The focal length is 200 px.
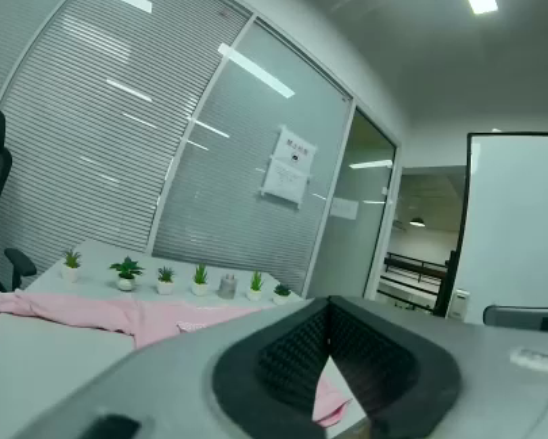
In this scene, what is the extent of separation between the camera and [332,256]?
1.861m

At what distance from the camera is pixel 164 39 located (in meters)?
0.884

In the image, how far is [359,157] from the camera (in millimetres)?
1849

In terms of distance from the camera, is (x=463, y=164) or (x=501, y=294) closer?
(x=501, y=294)

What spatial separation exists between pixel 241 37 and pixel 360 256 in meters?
2.231

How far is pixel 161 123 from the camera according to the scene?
0.992m

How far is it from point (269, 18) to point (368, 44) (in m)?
1.266

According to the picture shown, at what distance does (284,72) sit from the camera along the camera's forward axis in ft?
4.142

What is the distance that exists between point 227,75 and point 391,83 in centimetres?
202.2

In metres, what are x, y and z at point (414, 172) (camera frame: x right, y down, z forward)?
(1.740, -0.572, 2.108)

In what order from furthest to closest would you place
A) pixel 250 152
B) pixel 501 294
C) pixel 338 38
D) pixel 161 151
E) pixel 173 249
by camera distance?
pixel 338 38 → pixel 250 152 → pixel 173 249 → pixel 161 151 → pixel 501 294

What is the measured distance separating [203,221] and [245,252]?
13.02 inches

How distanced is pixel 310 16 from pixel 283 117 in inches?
40.96

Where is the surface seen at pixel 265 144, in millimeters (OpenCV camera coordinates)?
(-64, -488, 1292)

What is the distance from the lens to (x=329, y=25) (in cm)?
135.6

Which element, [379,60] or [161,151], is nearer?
[161,151]

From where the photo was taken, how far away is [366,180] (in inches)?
76.71

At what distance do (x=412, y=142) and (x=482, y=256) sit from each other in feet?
6.997

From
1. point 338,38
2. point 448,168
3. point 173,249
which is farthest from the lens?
point 448,168

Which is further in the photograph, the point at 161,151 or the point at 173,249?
the point at 173,249

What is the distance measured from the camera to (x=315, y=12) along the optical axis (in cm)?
126.9

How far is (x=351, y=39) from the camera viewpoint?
1.497 m

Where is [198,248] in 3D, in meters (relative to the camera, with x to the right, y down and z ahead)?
(-0.439, 0.169, 1.193)
